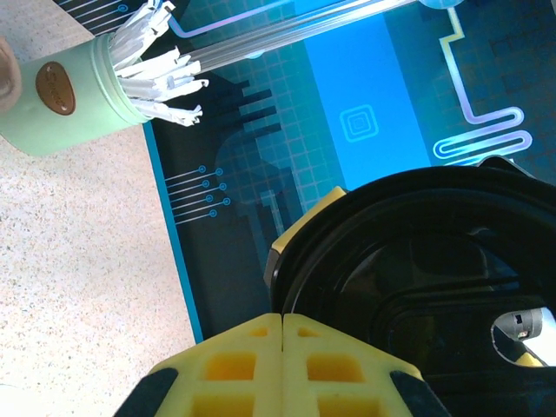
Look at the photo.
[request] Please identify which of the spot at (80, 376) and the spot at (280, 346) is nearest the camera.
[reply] spot at (280, 346)
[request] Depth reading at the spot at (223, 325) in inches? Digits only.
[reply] 30.7
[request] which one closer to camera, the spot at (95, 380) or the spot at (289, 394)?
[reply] spot at (289, 394)
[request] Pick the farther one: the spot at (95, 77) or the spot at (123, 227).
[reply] spot at (123, 227)
